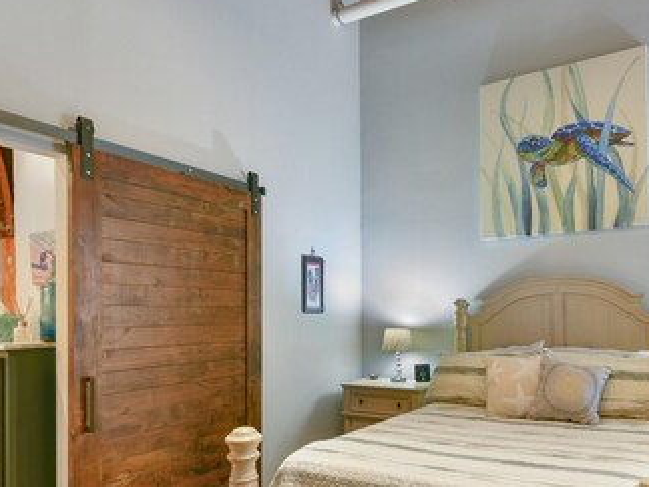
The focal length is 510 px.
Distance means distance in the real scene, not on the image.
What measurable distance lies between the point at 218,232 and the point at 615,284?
2.49m

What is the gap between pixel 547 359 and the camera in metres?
2.56

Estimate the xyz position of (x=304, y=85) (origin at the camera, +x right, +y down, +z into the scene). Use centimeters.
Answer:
(-8, -111, 397)

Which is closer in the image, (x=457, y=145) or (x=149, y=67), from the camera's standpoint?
(x=149, y=67)

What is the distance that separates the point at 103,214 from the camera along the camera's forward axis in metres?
2.64

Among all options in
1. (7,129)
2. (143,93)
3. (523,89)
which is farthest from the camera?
(523,89)

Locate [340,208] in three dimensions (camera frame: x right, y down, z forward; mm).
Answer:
(177, -258, 4172)

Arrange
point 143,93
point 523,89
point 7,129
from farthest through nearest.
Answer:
point 523,89 → point 143,93 → point 7,129

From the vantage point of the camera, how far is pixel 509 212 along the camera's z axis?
138 inches

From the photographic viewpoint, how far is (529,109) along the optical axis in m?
3.49

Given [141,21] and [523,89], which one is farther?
[523,89]

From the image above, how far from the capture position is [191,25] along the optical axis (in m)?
3.22

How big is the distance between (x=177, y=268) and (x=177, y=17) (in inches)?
53.4

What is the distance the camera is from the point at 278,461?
11.1 feet

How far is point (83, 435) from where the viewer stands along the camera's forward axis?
243cm

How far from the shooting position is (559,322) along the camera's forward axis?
3099mm

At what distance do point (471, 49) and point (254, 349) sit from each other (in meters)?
2.72

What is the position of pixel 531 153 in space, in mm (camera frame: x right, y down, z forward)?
(1481, -631, 3446)

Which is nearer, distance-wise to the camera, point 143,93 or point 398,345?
point 143,93

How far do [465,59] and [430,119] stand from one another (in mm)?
510

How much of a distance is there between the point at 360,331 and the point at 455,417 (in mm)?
1754

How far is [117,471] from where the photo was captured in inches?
99.3

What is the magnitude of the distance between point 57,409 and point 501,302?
8.48 feet
